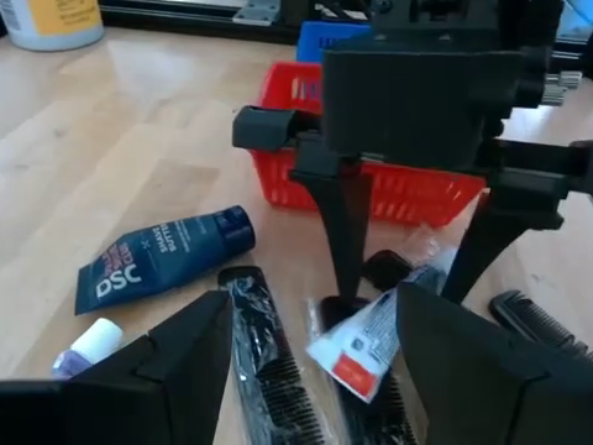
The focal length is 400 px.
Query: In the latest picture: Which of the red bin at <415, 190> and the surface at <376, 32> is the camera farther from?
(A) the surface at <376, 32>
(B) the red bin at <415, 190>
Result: (B)
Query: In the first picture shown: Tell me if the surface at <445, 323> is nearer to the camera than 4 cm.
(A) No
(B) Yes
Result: (A)
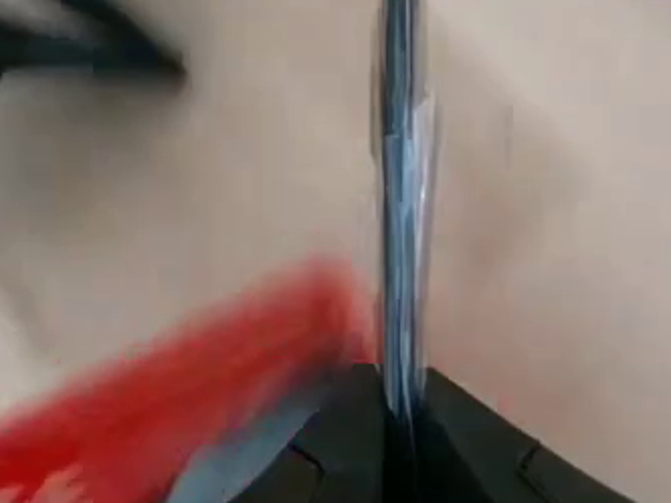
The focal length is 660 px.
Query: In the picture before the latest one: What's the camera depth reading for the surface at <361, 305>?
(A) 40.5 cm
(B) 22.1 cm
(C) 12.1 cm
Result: (B)
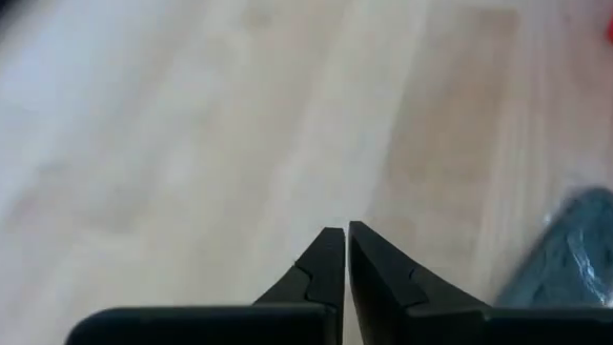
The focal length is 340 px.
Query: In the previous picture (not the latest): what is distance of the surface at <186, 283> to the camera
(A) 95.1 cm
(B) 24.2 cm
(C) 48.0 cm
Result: (B)
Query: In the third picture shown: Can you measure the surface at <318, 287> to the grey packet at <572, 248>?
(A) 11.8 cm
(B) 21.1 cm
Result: (A)
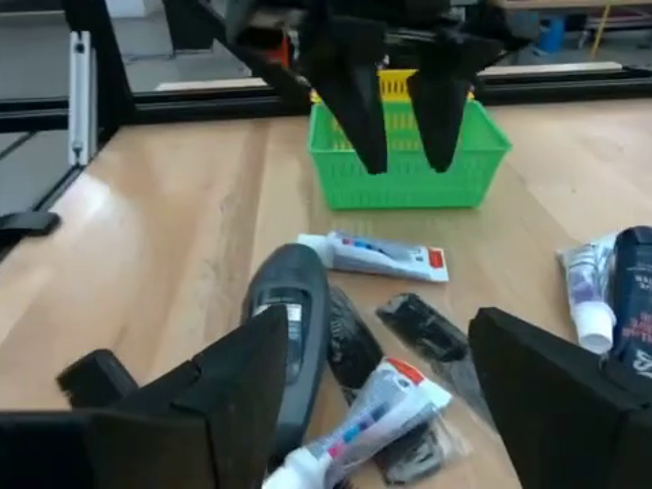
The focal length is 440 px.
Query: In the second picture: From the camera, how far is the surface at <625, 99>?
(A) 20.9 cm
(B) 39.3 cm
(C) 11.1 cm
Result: (A)
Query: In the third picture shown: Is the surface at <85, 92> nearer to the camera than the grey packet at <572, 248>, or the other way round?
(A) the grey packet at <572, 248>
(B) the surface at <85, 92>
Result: (A)
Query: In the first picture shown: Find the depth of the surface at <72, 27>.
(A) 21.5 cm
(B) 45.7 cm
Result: (B)
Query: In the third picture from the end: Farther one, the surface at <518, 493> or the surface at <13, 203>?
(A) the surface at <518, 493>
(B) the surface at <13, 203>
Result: (B)
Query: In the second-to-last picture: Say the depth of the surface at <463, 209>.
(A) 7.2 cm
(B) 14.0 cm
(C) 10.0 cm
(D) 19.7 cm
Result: (B)
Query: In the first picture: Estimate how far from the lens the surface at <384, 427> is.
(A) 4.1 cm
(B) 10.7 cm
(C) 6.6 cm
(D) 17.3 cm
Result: (D)
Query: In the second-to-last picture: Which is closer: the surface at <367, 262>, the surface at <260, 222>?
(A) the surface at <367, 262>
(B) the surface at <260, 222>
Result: (A)
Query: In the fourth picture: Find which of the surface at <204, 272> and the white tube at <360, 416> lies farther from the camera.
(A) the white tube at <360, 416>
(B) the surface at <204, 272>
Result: (B)
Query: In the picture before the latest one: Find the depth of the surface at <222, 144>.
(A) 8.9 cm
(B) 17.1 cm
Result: (B)
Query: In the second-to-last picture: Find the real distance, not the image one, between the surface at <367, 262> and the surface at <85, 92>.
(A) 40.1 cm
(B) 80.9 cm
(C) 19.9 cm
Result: (C)
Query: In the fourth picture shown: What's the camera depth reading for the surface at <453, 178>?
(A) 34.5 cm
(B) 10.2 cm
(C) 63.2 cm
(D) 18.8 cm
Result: (A)
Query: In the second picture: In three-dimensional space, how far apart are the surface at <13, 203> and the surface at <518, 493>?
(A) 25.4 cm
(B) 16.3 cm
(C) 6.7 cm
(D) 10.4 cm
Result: (A)
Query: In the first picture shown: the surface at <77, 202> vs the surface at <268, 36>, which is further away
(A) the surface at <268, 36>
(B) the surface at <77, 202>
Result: (A)
